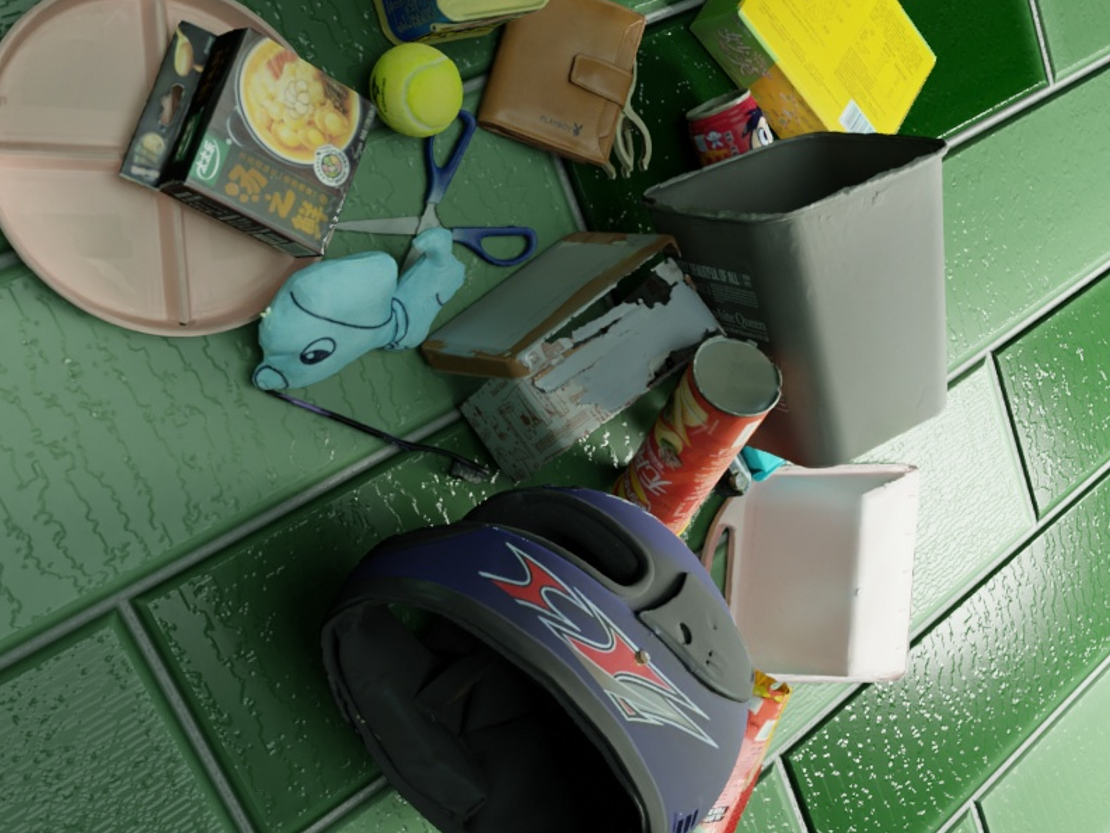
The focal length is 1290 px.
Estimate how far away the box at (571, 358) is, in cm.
97.3
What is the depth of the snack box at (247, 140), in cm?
83.6
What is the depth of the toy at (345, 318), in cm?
89.5
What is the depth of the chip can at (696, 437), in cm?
100.4
